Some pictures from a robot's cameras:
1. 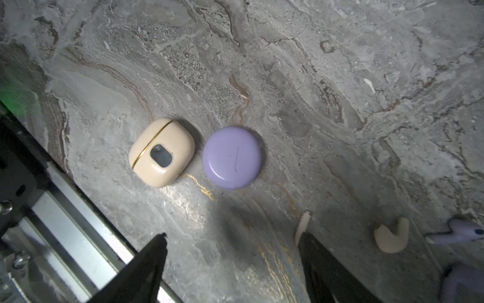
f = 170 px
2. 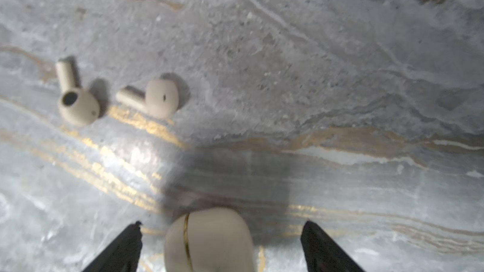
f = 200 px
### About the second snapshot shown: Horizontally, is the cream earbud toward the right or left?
Left

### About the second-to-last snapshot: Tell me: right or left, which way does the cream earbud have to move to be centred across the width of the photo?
Left

